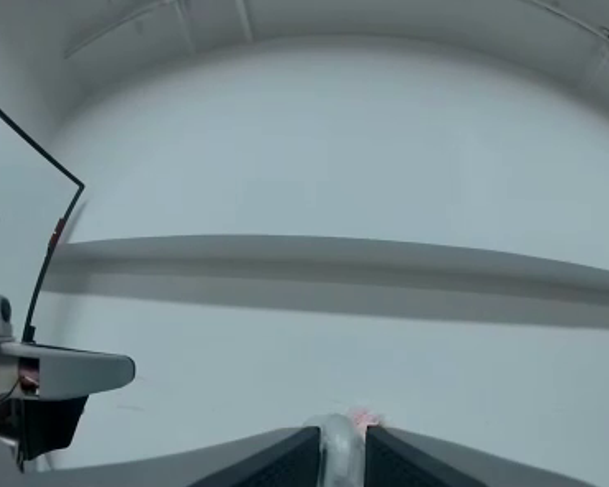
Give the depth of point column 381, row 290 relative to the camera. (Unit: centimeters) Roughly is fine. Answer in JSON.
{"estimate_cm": 69}
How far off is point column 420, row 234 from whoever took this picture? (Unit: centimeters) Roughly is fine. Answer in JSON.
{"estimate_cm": 58}
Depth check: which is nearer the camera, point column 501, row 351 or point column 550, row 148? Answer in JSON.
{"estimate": "point column 501, row 351"}
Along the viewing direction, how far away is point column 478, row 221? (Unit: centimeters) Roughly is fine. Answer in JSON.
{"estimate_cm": 58}
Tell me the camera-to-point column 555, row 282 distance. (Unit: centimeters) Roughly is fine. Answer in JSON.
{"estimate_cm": 58}
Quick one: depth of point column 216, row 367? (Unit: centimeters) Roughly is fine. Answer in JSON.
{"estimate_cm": 64}
